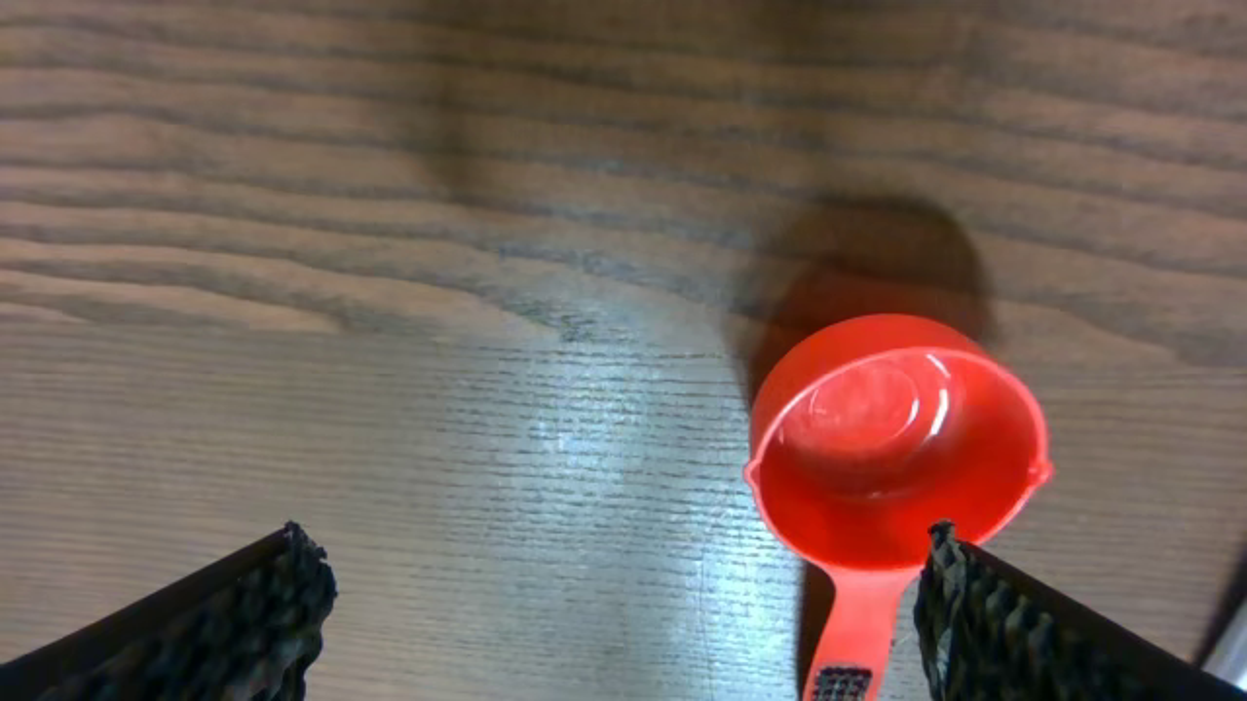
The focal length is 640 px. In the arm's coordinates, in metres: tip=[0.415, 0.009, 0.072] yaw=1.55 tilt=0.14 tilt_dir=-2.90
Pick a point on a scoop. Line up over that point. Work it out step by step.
Scoop: at (895, 452)
Spot straight below the gripper: (636, 382)
Gap right in the picture: about 0.070 m
Gap up in the picture: about -0.017 m
Picture right, in the arm's axes = (cos(yaw), sin(yaw)) = (cos(1.55), sin(1.55)) = (0.021, 1.000)
Picture up, in the arm's axes = (-sin(yaw), cos(yaw)) = (-1.000, 0.021)
Move = gap right * picture right + gap up * picture up = 0.070 * (0.021, 1.000) + (-0.017) * (-1.000, 0.021) = (0.018, 0.070) m
New position = tip + move = (0.415, 0.009) + (0.018, 0.070) = (0.433, 0.079) m
Length of the move = sqrt(0.018^2 + 0.070^2) = 0.072 m
Lined up to begin with (within 0.02 m)? 0.072 >= 0.02, so no
